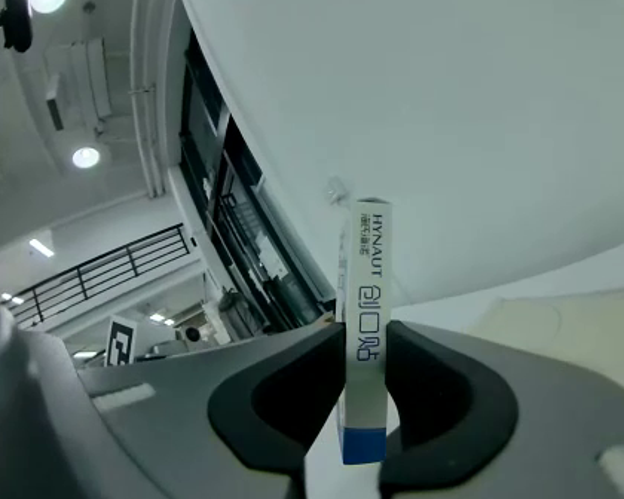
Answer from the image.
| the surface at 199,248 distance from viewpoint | 4.17 metres. |
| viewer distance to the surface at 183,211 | 4.34 metres. |
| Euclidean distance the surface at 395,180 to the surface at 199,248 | 4.27 metres. |
